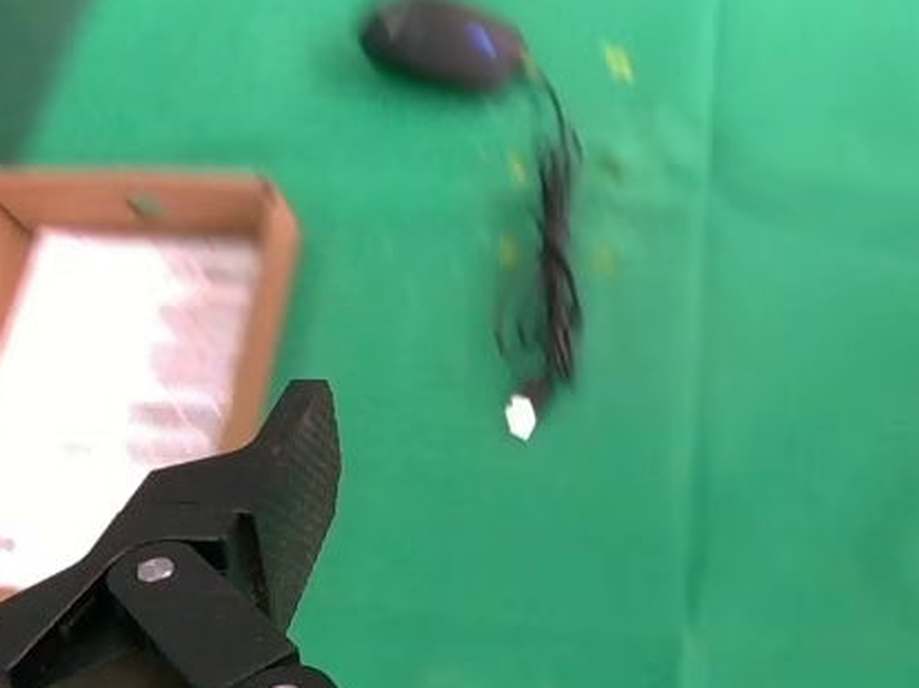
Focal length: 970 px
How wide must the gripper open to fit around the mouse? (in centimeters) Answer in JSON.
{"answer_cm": 5.4}
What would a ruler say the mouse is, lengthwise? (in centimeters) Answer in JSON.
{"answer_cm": 9.8}
